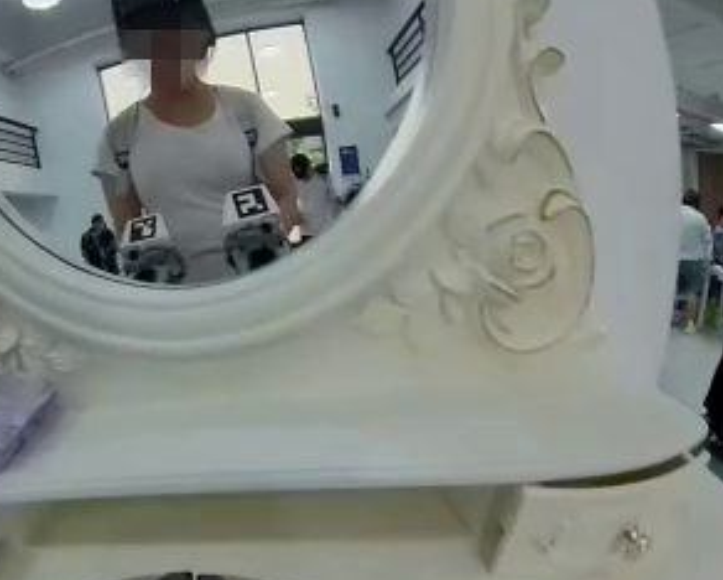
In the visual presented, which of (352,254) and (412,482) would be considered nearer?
(412,482)

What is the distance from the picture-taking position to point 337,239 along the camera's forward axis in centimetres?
28.5

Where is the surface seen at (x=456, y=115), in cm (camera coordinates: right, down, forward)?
(7.3, -12.5, 29.0)

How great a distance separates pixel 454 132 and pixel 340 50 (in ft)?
14.612

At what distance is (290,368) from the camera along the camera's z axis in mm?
301

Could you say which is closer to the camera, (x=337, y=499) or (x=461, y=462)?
(x=461, y=462)

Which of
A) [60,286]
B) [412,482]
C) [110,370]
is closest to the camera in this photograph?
[412,482]

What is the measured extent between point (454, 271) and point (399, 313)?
53mm

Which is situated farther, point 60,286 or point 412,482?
point 60,286

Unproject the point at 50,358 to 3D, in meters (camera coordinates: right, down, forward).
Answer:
(-0.266, 0.048, 0.247)

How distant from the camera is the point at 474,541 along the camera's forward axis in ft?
0.827

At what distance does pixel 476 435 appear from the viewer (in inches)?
9.65

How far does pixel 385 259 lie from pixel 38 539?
1.238ft

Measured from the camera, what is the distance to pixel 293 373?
11.92 inches

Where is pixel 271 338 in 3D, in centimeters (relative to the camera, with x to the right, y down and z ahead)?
(-6.7, 3.6, 28.4)

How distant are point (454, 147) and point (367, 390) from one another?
195mm

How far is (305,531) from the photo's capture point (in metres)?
0.253

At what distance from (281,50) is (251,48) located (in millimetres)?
291

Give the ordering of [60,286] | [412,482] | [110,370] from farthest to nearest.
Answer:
[110,370] > [60,286] > [412,482]

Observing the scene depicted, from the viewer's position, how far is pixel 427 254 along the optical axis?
0.309 metres

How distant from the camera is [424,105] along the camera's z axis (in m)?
0.302

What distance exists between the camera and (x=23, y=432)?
0.609ft

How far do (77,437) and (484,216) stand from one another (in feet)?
1.188
